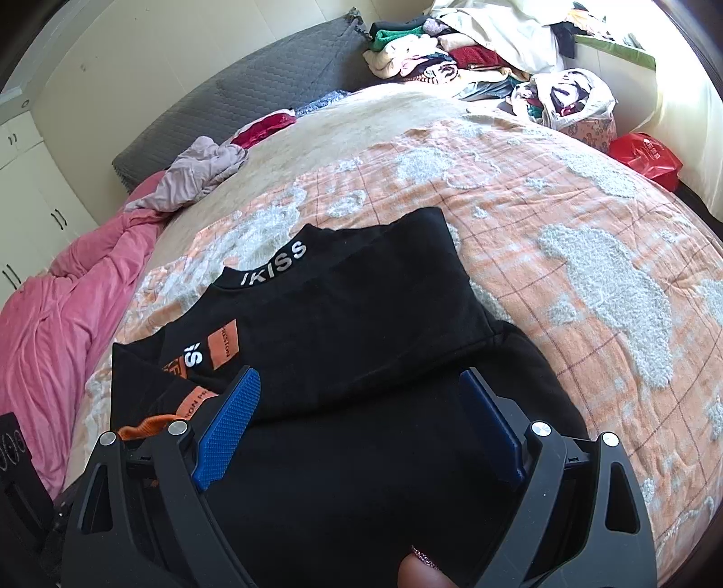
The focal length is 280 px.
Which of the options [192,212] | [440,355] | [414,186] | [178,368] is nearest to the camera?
[440,355]

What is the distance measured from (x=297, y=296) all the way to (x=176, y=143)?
2.08 meters

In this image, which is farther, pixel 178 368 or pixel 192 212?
pixel 192 212

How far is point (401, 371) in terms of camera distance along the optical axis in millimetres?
174

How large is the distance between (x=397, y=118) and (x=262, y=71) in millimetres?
1458

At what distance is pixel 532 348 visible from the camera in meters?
0.14

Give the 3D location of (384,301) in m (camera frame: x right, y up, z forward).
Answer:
(0.020, -0.005, 0.229)

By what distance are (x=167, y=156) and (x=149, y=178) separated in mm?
785

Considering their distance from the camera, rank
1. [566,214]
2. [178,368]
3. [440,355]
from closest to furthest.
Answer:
[440,355] → [566,214] → [178,368]

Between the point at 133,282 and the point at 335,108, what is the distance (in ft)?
3.83

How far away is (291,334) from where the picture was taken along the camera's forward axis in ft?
0.80

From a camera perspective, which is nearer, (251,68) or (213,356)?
(213,356)

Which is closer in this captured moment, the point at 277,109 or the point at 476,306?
the point at 476,306

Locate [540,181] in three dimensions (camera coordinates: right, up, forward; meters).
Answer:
(0.218, 0.138, 0.261)

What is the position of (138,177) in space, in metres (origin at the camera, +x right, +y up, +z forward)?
(-1.747, 0.937, 1.515)

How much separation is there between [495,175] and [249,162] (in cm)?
100.9

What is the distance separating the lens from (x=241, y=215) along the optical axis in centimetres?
51.5

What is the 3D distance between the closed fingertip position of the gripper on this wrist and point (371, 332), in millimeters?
86

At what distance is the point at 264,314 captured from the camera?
270 millimetres

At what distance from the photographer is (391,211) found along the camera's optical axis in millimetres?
319

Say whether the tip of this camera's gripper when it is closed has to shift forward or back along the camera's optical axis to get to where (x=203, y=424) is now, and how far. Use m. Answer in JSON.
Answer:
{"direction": "back", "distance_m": 0.057}

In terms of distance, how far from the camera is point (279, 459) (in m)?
0.17

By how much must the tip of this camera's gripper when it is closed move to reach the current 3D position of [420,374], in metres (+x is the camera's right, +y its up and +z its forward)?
(0.038, -0.014, 0.042)

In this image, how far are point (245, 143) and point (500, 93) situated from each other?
1476 millimetres

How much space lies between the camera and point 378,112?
2.483ft

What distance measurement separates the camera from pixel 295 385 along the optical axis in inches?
7.84

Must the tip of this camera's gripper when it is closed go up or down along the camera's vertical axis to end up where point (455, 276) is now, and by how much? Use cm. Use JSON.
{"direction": "up", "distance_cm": 5.2}
